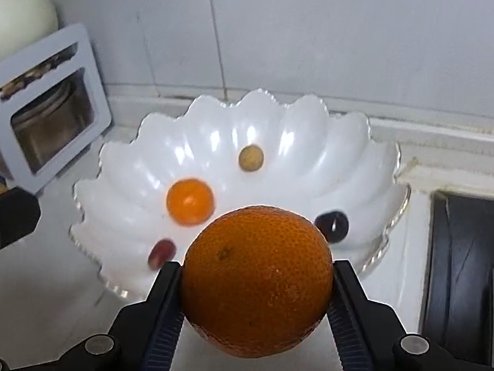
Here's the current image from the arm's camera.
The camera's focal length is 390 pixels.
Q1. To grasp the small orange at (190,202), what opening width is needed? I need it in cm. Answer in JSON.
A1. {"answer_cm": 4.6}

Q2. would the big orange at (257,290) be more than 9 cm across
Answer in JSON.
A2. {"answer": false}

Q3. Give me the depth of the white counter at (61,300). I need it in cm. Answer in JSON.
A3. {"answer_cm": 30.4}

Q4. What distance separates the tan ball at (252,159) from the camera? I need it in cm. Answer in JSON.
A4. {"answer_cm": 40.9}

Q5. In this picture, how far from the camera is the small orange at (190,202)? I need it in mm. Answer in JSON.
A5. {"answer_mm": 344}

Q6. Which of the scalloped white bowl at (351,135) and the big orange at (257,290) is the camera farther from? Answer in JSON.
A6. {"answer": "scalloped white bowl"}

